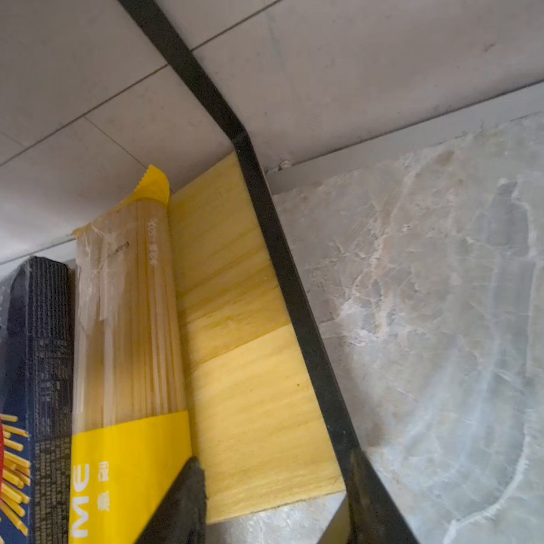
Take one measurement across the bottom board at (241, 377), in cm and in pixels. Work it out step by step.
True span ≈ 19.4 cm
Opposite edges: (189, 183), (277, 507)
Span in pixels = √((277 - 189)² + (507 - 183)²) = 336 px
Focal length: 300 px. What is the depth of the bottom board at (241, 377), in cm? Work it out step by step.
Distance from the camera = focal length × true span / span in pixels = 300 × 19.4 / 336 = 17.3 cm
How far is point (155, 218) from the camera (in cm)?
20.1
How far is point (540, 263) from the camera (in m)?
0.137
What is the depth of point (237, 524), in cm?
16.8
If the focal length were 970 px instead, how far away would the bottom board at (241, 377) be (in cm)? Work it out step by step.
Distance from the camera = focal length × true span / span in pixels = 970 × 19.4 / 336 = 56.0 cm
